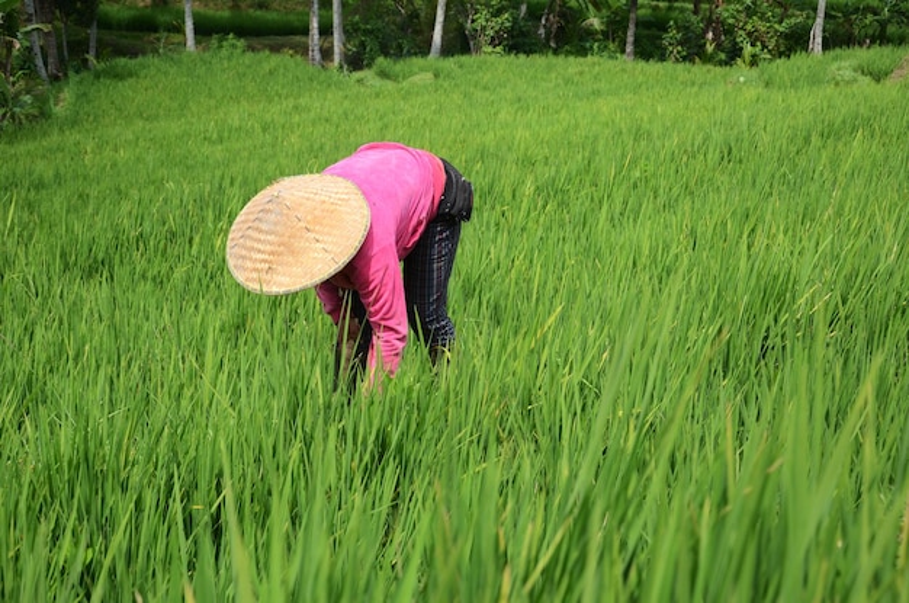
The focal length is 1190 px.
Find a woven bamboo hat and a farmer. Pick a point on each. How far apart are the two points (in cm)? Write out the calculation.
Woven bamboo hat: pixel (296, 233), depth ~ 330.2 cm
Farmer: pixel (363, 250), depth ~ 341.2 cm
Offset in the image plane ~ 18.2 cm
Depth offset = 341.2 - 330.2 = 11.0 cm
Straight-line distance = sqrt(offset in the image plane**2 + depth offset**2) = sqrt(18.2**2 + 11.0**2) = 21.3 cm
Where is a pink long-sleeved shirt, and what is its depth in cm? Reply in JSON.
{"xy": [385, 239], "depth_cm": 345.3}
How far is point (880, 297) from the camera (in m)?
3.771
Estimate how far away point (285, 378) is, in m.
3.157
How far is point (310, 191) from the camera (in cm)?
338.5
